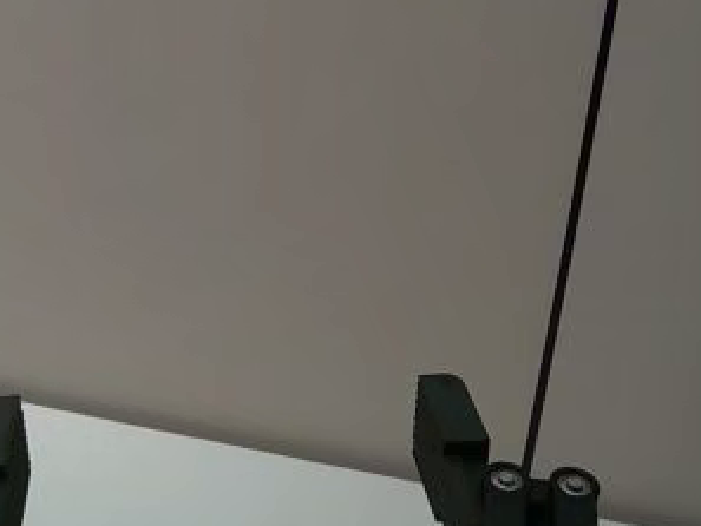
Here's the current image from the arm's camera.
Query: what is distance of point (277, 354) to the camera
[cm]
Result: That's 49.5 centimeters.
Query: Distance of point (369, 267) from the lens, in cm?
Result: Its depth is about 47.1 centimeters.
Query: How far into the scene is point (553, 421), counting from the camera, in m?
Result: The depth is 0.489 meters.
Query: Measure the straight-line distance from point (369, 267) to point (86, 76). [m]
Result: Looks like 0.173 meters.
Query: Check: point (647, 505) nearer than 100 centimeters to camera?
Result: Yes.
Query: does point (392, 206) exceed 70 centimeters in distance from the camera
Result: No.
